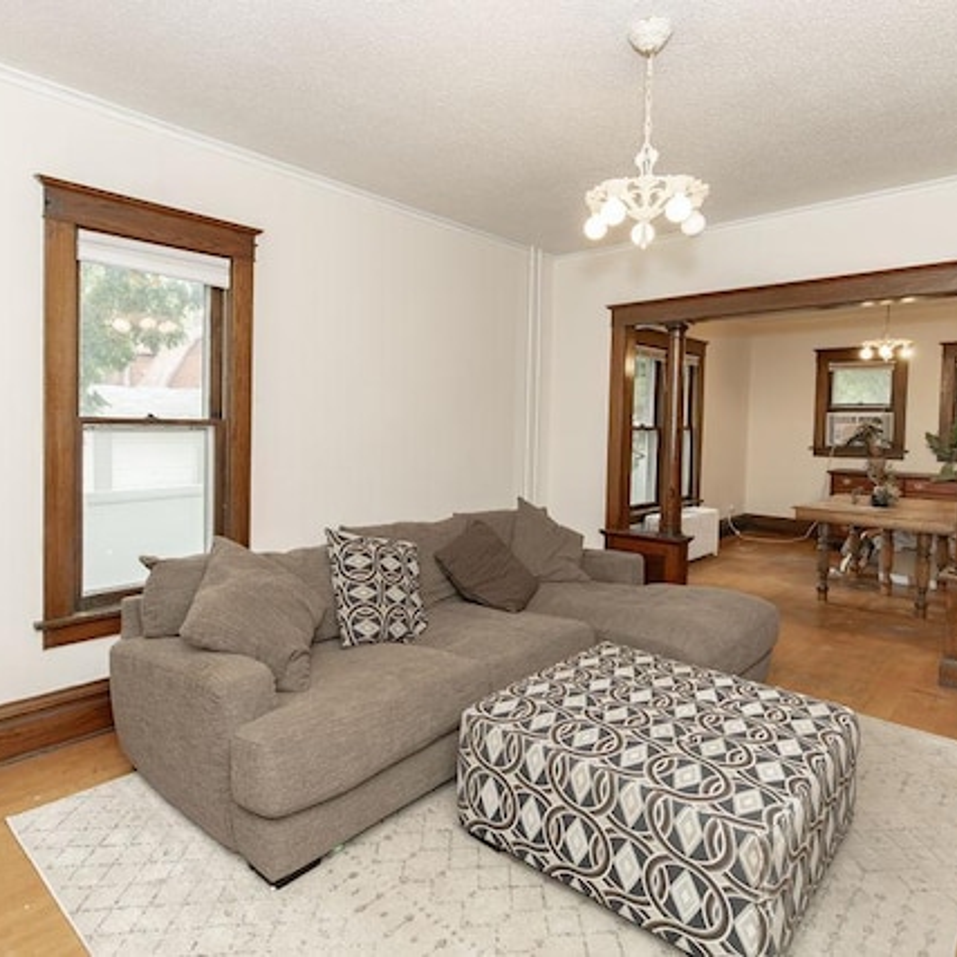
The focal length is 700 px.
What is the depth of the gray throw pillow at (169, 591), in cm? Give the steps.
Edges: (181, 557), (152, 638)
Real size ~ 33.1 cm
Size in the image = sqrt((181 - 152)**2 + (638 - 557)**2) = 86 px
Distance = focal length * real size / size in the image = 700 * 33.1 / 86 = 269.4 cm
